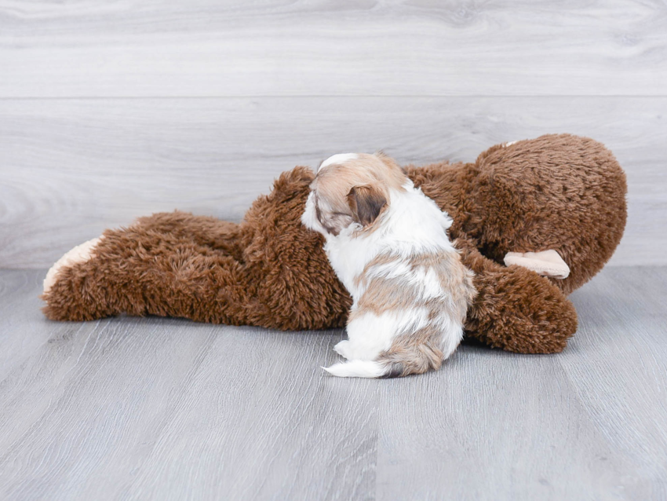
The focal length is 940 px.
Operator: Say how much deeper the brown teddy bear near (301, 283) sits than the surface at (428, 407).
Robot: 139 mm.
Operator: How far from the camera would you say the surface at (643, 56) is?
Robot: 1064 mm.
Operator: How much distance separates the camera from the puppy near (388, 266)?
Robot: 842 mm.
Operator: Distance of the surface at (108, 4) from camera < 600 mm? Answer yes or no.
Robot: No.
